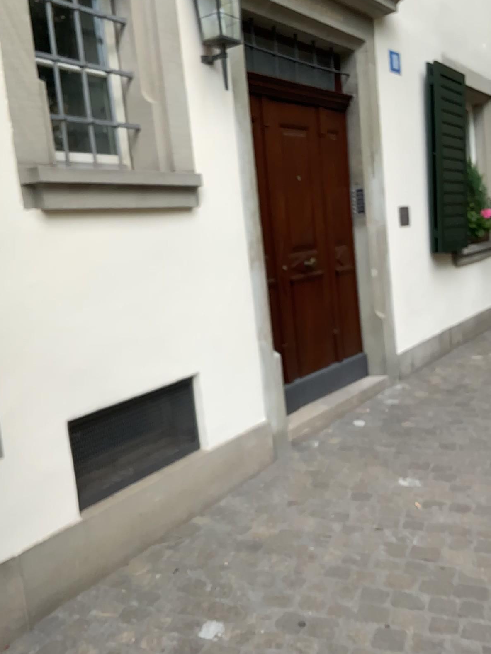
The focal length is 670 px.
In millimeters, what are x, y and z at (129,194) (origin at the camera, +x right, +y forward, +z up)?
(-471, 2697, 536)

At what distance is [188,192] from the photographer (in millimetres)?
3018

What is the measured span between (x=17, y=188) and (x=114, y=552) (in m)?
1.40

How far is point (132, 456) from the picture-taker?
286 cm

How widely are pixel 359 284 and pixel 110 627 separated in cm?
311

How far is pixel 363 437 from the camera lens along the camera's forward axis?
3.80m

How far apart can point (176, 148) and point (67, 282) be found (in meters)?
0.91

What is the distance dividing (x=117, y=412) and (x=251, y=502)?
780 mm

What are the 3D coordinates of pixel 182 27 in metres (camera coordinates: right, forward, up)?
(-0.29, 3.02, 1.38)

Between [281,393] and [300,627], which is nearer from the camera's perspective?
[300,627]

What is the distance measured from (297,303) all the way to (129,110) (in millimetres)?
1763

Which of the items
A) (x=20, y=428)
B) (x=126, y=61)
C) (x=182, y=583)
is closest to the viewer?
(x=20, y=428)

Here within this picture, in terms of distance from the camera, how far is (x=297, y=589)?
2324 mm

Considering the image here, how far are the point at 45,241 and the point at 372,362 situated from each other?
301cm

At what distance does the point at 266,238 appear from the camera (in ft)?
13.3

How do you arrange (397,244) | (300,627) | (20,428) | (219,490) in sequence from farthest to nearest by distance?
(397,244) → (219,490) → (20,428) → (300,627)

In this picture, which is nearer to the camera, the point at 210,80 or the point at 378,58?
the point at 210,80

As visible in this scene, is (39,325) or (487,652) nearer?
(487,652)

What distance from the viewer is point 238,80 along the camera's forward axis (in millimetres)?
3359

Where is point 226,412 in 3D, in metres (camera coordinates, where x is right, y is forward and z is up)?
(-0.10, 3.34, -0.42)

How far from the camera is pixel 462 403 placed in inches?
168

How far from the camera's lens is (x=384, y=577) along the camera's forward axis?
93.0 inches

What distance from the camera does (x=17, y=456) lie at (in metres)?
2.26
